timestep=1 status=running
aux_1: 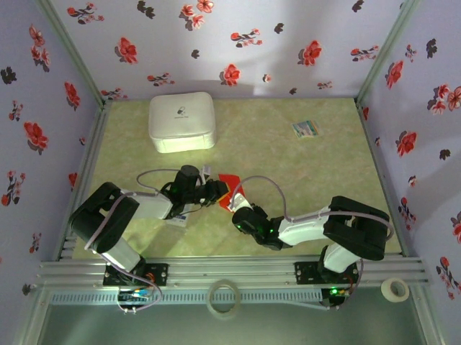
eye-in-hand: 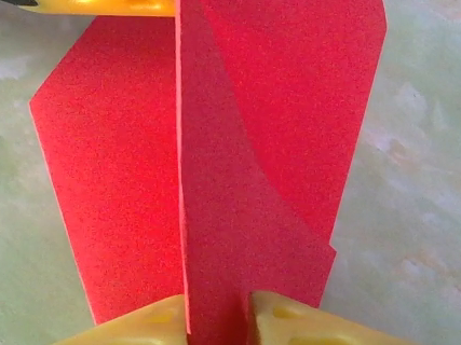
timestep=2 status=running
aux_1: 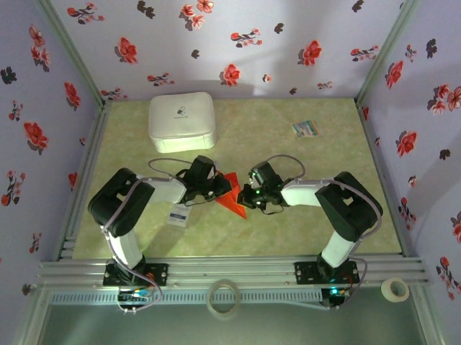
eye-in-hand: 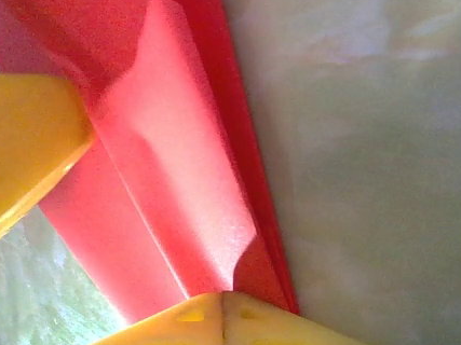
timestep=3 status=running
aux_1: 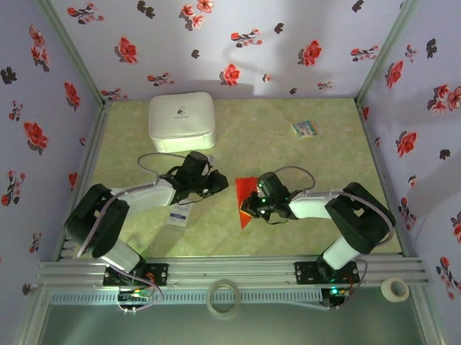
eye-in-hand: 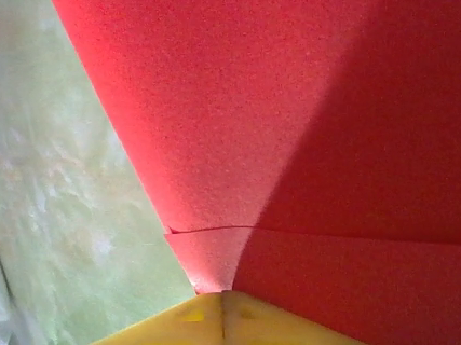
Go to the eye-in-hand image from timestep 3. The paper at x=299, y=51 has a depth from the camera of 59 millimetres.
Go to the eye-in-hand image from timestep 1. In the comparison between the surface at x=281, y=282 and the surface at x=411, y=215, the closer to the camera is the surface at x=281, y=282.
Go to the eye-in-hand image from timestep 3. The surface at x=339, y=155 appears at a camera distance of 62 millimetres.
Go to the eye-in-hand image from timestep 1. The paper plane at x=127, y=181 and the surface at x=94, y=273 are 26 millimetres apart.
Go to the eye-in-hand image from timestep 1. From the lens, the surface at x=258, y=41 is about 138 millimetres away.
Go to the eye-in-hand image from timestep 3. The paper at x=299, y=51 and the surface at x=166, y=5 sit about 26 millimetres from each other.
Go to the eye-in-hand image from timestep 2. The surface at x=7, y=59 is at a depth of 124 millimetres.
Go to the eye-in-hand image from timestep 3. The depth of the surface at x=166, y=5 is 71 millimetres.
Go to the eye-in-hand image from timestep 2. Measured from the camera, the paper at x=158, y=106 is 82 millimetres away.
